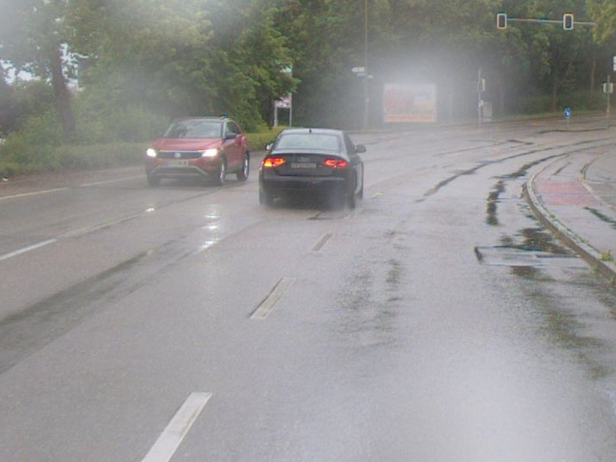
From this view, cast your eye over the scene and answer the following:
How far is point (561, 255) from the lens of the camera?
16600 millimetres

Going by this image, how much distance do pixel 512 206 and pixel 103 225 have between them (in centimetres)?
939

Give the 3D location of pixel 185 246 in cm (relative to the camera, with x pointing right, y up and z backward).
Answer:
(-145, -17, -1666)

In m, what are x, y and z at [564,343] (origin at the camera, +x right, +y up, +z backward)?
(1.85, -0.77, -9.90)

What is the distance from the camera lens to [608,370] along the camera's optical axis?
28.3ft

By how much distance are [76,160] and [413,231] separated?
1831 cm

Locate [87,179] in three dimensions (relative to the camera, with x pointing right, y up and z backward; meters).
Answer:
(-5.24, 1.18, -33.44)

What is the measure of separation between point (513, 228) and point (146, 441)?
14.5 meters

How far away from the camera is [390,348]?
9.37 metres

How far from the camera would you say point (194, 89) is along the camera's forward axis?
159ft

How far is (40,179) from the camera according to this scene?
31.8 meters

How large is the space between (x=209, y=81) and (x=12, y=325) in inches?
1606

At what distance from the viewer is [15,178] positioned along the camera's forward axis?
3191cm

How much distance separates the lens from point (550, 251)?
17.0 meters

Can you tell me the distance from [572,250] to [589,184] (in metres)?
16.0

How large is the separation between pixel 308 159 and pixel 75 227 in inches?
240

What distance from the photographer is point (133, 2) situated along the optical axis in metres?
37.5

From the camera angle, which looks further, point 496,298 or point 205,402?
point 496,298

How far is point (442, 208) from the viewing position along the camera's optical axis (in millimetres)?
25293
